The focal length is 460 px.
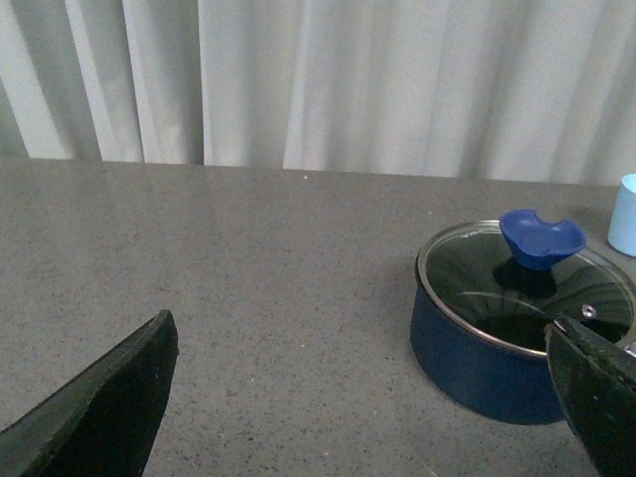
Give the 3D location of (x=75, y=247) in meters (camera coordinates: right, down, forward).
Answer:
(-0.292, 0.011, 0.552)

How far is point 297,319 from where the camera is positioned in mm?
450

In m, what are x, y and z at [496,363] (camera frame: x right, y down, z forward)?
(0.125, 0.087, 0.324)

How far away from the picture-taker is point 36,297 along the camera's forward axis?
47.5 cm

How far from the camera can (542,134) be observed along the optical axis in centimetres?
69.0

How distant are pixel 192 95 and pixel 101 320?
1.311 feet

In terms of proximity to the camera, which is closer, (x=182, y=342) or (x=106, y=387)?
(x=106, y=387)

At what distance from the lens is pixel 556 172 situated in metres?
0.742

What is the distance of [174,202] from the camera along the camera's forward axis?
0.655 metres

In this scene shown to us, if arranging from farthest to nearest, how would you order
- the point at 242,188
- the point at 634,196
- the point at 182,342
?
1. the point at 242,188
2. the point at 634,196
3. the point at 182,342

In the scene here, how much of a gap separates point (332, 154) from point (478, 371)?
0.473 m

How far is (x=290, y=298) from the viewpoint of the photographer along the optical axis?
18.73 inches

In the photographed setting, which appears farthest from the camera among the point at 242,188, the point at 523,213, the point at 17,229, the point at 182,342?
the point at 242,188

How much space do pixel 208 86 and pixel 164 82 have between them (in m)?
0.073

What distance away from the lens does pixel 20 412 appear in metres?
0.356

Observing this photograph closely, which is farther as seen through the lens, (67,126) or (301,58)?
(67,126)

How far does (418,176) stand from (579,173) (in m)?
0.268

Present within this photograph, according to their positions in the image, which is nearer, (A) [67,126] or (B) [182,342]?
(B) [182,342]

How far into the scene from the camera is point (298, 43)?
0.622 meters

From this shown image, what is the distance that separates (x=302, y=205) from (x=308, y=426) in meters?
0.357

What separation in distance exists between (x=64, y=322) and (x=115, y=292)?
0.056m

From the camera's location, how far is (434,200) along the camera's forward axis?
0.672 m

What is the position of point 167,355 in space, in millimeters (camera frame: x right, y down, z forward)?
(-31, 24, 96)
